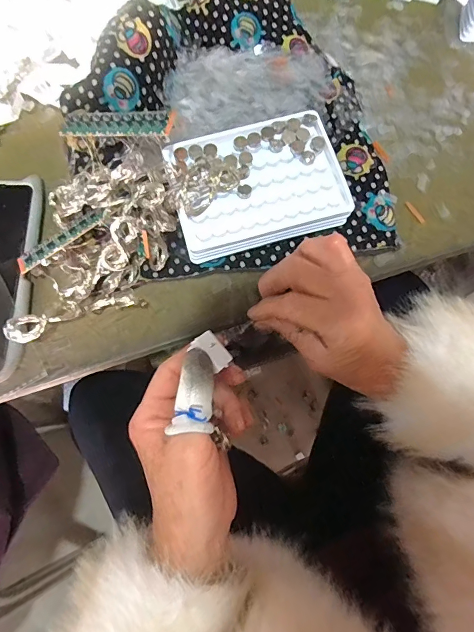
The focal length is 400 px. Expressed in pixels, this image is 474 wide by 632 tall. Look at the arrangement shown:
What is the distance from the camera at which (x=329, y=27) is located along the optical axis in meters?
0.40

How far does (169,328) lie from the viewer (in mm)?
315

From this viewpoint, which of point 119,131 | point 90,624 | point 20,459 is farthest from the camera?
point 20,459

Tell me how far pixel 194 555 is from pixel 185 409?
8.6cm

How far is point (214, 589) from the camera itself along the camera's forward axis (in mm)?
237

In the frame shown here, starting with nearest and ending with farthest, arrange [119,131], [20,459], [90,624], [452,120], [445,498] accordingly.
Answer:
[90,624], [445,498], [119,131], [452,120], [20,459]

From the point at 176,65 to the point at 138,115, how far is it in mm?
112

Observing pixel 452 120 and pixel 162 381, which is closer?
pixel 162 381

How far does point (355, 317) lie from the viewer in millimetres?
259

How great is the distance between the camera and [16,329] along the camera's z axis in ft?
0.94

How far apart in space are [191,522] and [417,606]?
148 mm

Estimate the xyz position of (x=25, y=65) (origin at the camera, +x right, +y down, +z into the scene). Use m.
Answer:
(-0.196, -0.232, 0.370)

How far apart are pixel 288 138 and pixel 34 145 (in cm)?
23.8

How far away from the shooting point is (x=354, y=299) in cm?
26.2

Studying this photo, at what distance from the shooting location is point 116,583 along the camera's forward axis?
9.31 inches

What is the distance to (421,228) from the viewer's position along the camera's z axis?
0.34 m

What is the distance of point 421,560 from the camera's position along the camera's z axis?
26.2cm

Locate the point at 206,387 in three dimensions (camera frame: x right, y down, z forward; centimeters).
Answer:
(-2.0, 4.7, 26.0)

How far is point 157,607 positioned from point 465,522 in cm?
19.0

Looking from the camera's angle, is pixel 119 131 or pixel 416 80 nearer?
pixel 119 131

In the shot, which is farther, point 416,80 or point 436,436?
point 416,80

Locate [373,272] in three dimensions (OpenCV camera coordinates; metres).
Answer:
(0.113, -0.036, 0.332)

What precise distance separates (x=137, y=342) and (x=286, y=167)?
181 millimetres
